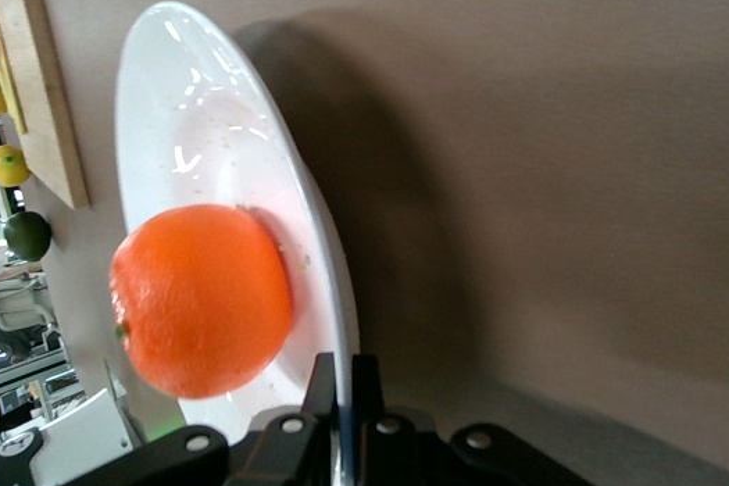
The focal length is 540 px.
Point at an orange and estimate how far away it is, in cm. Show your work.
Location: (197, 277)
Endpoints: (183, 208), (220, 393)
Span in pixels = √((220 - 183)² + (393 - 208)²) = 189 px
Real span ≈ 6.7 cm
Depth = focal length · real span / span in pixels = 540 · 6.7 / 189 = 19.1 cm
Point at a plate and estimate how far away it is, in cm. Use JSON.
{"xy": [204, 135], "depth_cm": 22.6}
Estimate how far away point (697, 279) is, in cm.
10.2
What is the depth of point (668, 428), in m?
0.114
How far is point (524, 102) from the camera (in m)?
0.122
